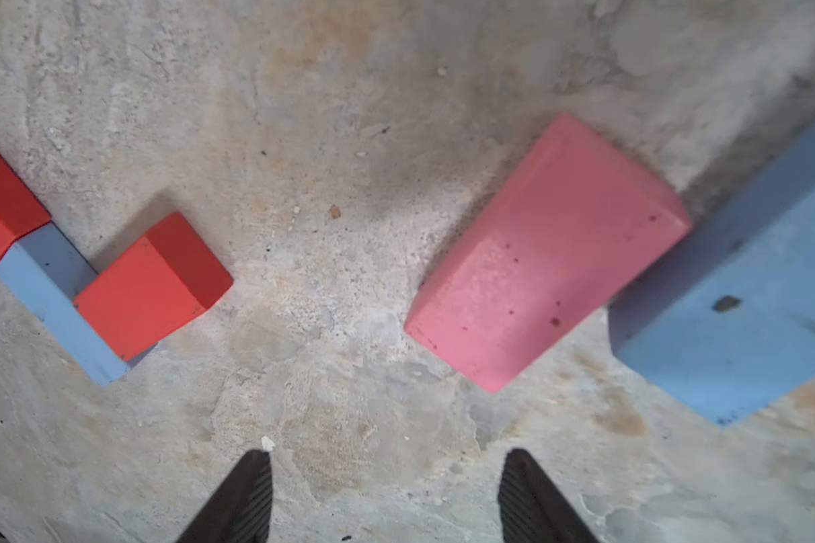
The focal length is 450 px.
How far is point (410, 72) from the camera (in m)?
0.103
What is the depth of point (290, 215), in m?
0.135
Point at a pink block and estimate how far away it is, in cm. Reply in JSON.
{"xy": [584, 218], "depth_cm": 8.9}
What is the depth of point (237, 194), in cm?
13.9
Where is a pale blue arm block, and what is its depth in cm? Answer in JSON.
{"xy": [41, 268], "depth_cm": 17.1}
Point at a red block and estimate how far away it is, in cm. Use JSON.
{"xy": [167, 279], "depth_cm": 14.5}
